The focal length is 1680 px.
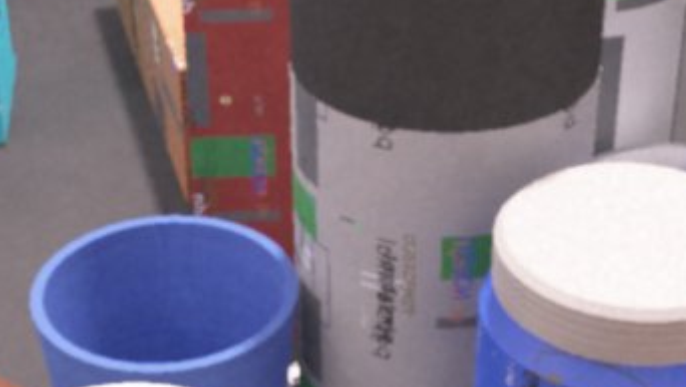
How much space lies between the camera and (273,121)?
517 millimetres

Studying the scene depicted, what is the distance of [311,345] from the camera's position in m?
0.439

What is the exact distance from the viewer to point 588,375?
1.138 ft

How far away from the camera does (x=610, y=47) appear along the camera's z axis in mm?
585

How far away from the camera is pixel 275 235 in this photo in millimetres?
540

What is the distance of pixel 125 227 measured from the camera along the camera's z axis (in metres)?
0.453

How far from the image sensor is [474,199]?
39.1 cm

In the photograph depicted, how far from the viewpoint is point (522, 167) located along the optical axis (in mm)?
390

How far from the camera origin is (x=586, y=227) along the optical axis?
1.188 ft

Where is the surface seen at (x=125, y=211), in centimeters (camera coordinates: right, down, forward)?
(-8.2, 0.7, 63.1)
